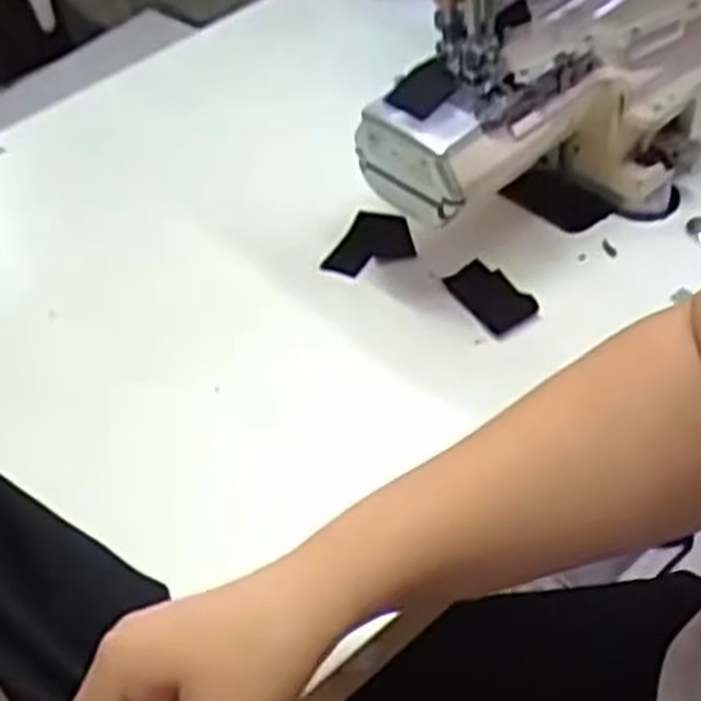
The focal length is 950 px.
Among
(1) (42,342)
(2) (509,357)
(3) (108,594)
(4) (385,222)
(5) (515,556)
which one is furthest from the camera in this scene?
(1) (42,342)

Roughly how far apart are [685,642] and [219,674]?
0.866 feet

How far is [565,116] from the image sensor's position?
572mm

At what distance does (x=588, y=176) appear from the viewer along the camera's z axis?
68.1 centimetres

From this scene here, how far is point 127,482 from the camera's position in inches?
43.82

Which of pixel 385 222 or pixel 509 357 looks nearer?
pixel 509 357

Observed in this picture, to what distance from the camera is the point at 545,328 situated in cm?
59.0

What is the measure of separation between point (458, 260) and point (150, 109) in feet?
1.475

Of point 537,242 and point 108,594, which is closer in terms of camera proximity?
point 108,594

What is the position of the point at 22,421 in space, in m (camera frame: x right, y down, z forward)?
(-0.359, 0.078, 1.052)

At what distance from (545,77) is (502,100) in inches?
1.07

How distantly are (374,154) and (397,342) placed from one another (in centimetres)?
11.9

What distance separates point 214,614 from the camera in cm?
36.6

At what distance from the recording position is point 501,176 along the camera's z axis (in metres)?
0.566

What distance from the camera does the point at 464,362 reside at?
60.3 centimetres

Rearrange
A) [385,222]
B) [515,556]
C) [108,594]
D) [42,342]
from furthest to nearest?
[42,342], [385,222], [108,594], [515,556]

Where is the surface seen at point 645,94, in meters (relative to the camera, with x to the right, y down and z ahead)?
(0.178, -0.154, 0.577)

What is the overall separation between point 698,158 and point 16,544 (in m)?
0.494

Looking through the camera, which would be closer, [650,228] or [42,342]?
[650,228]

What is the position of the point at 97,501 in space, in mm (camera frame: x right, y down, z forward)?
(-297, 177, 1122)

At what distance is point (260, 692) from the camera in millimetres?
349

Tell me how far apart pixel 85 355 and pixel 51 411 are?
115 mm

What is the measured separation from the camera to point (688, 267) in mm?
613
